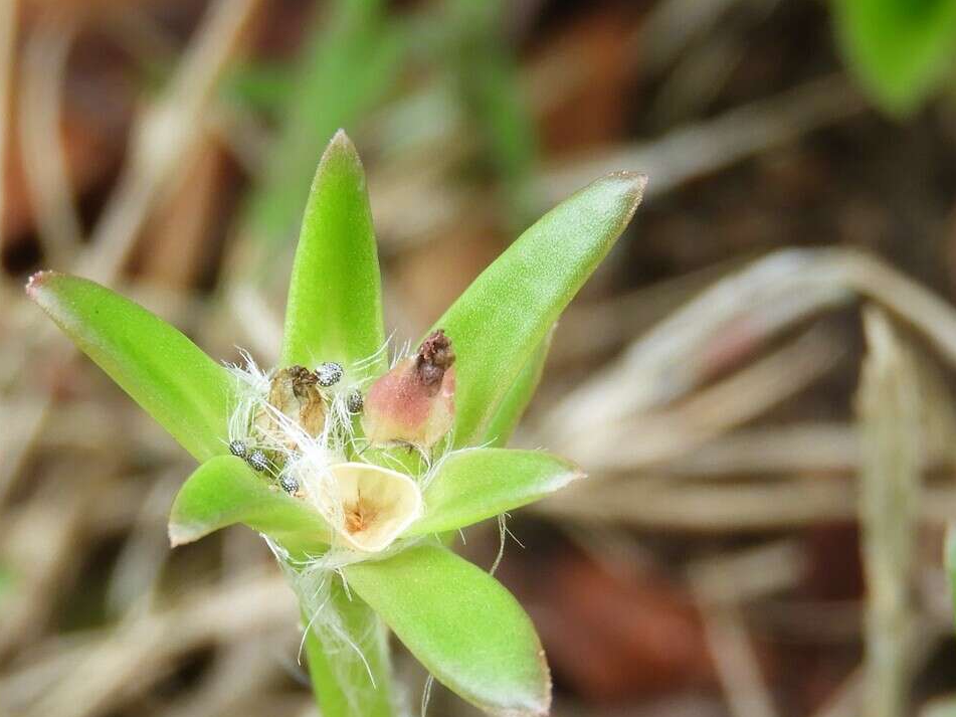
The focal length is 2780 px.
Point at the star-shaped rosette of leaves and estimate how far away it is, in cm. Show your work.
Pixel: (354, 469)
Opposite edges: (36, 275), (547, 666)
Size in pixels = √((547 − 36)² + (666 − 275)²) = 643 px
True size ≈ 2.4 cm
Depth = focal length × true size ÷ size in pixels = 2780 × 2.4 ÷ 643 = 10.4 cm
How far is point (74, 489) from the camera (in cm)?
16.7
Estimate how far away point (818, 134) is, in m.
0.168
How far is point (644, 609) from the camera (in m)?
0.161
